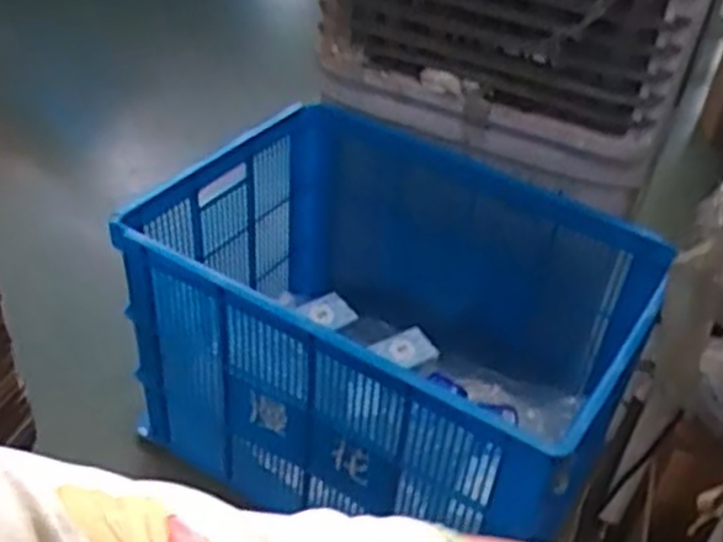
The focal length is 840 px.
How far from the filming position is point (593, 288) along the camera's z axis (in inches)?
60.74

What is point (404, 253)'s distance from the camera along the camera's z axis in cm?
169.6

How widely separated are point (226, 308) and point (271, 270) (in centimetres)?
50.8

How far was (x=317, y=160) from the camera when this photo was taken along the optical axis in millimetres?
1577

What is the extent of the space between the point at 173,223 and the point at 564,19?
0.715 metres

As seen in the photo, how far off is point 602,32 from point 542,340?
24.15 inches

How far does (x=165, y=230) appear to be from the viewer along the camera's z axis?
1.422 metres

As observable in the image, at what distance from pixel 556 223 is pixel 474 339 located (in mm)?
352

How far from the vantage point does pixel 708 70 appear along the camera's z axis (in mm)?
2704

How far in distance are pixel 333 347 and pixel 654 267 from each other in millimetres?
612

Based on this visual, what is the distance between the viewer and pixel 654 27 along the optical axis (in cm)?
132.4

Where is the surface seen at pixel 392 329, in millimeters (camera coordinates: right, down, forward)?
(66, 126, 1792)

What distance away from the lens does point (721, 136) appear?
2.555 meters

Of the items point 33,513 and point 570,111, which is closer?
point 33,513

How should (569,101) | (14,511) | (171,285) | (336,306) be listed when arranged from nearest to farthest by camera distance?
(14,511)
(171,285)
(569,101)
(336,306)

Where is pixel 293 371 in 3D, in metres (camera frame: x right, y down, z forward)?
(-0.103, 0.154, 1.283)

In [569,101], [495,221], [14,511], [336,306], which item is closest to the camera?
[14,511]

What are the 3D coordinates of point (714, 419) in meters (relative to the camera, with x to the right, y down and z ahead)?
(0.541, 0.227, 1.257)

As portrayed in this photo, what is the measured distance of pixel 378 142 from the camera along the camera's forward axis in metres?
1.550

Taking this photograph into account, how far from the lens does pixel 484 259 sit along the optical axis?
5.423 ft

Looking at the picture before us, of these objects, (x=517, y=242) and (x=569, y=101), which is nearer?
(x=569, y=101)

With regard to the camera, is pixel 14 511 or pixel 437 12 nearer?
pixel 14 511

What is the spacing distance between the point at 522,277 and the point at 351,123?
0.440 metres
